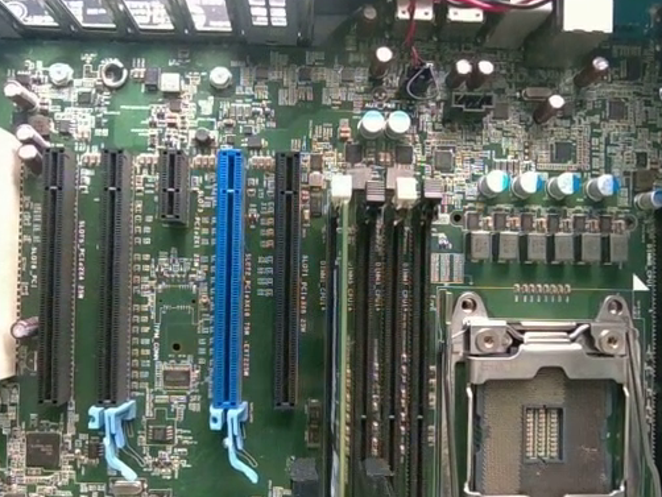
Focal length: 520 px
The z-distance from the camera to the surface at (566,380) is 7.5 inches.
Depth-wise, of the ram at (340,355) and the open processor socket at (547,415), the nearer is the ram.
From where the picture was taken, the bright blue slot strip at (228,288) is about 7.2 inches away.
